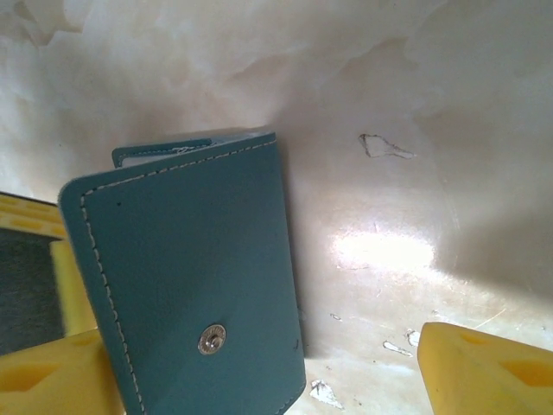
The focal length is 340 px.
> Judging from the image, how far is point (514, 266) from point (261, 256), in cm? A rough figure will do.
They're about 8cm apart.
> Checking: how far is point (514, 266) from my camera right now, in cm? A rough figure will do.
Roughly 10cm.
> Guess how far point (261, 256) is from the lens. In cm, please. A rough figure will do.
The depth is 11cm.
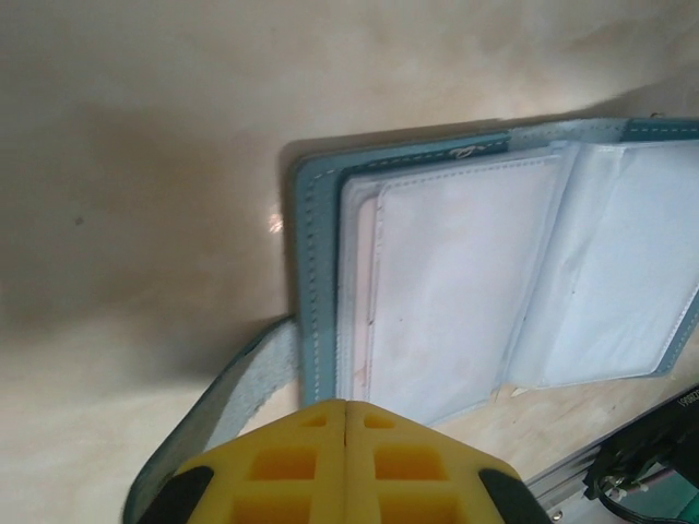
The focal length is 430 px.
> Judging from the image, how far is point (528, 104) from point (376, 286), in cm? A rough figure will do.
They're about 6cm apart.
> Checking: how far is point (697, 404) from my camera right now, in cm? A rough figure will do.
Roughly 33cm.
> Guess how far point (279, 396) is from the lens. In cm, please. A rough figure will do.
The depth is 12cm.
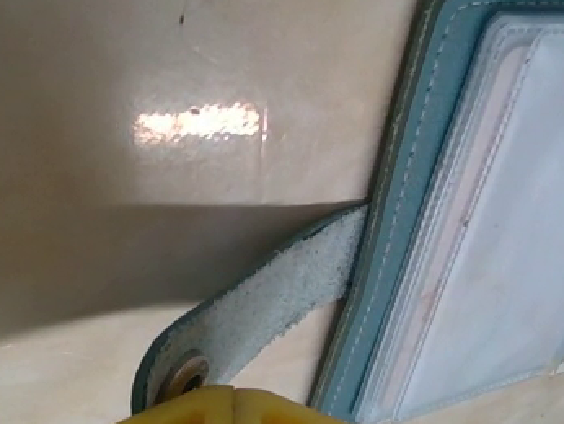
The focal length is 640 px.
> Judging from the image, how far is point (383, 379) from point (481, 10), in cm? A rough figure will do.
They're about 8cm apart.
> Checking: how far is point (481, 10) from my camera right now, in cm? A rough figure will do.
Roughly 10cm.
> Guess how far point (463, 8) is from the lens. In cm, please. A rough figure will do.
The depth is 10cm.
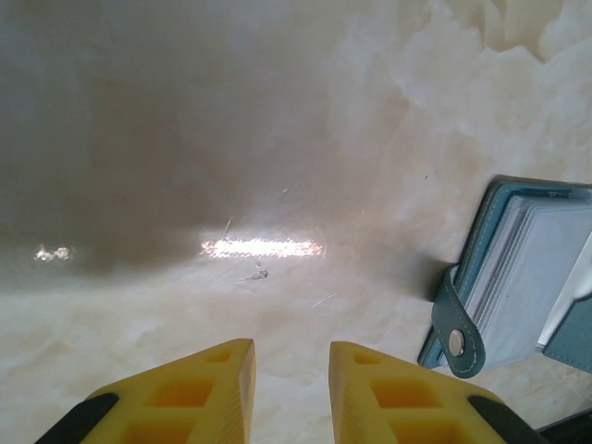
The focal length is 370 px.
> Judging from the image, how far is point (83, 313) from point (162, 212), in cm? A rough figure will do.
They're about 4cm apart.
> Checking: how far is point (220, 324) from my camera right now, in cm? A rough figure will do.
Roughly 13cm.
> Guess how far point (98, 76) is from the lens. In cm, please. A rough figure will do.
The depth is 8cm.
